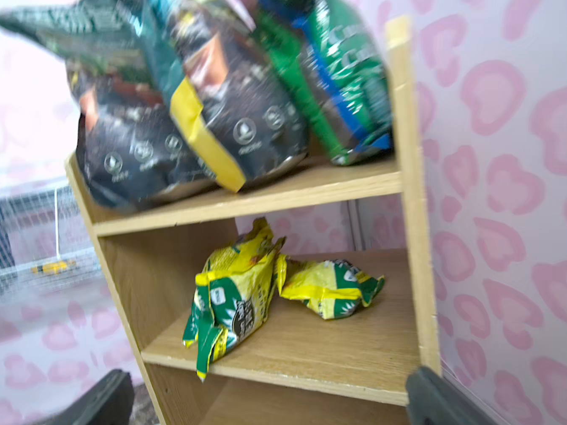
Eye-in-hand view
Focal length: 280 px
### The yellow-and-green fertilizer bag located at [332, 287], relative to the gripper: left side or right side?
right

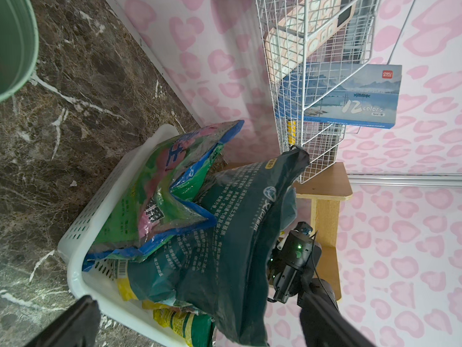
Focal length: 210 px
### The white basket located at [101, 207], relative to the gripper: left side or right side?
left

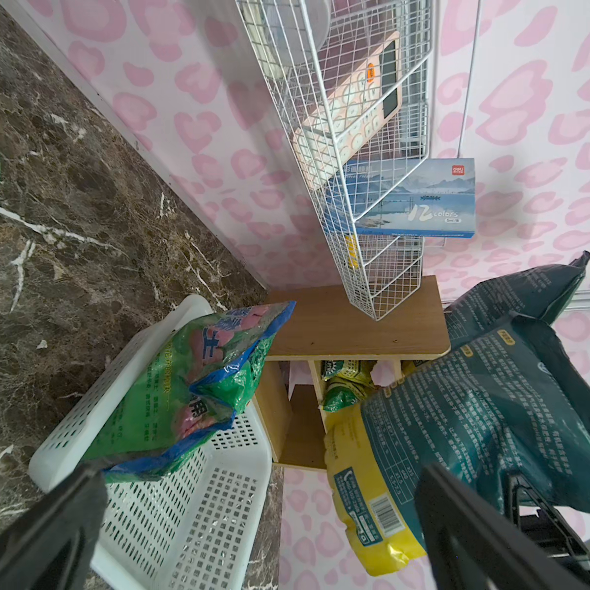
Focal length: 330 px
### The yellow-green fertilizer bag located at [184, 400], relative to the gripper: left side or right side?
left

